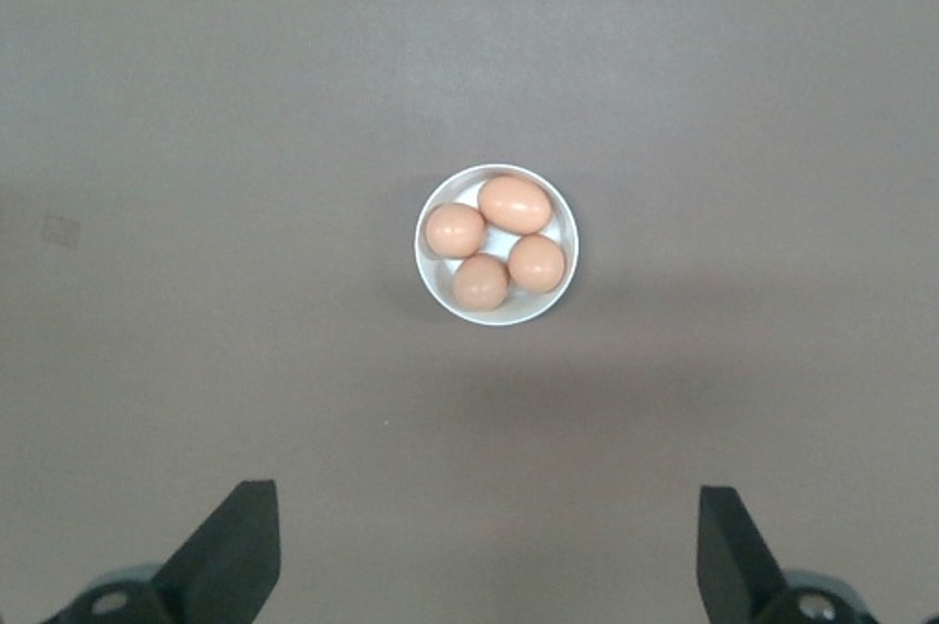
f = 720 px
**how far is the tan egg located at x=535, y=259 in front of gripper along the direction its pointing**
36.3 cm

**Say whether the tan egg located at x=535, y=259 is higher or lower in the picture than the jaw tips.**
higher

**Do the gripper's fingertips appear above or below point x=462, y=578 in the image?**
above

